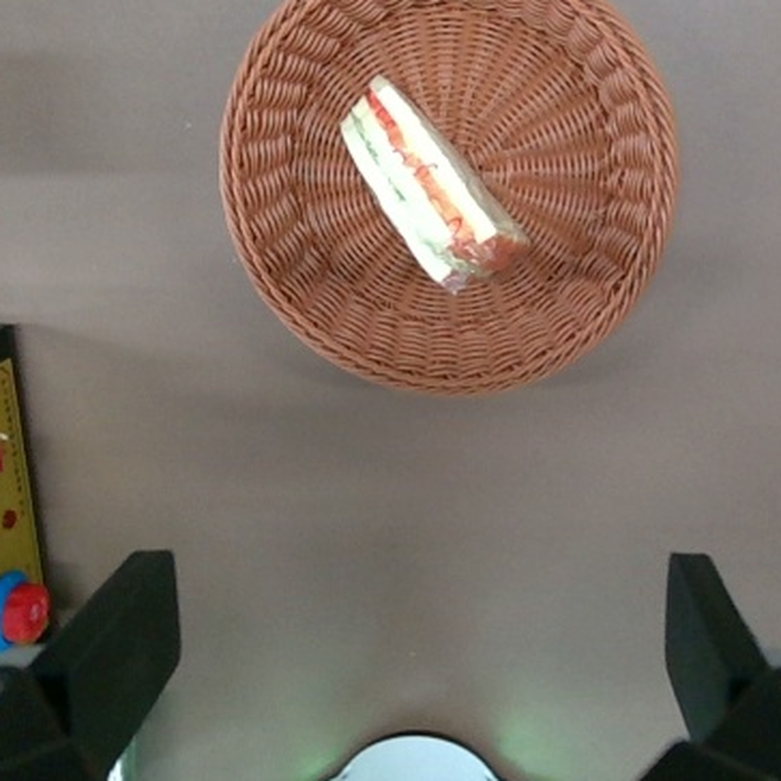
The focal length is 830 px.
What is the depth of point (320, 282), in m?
0.59
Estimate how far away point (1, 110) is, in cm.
58.2
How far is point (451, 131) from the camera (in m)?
0.57
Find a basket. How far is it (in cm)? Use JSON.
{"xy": [524, 67], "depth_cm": 55.7}
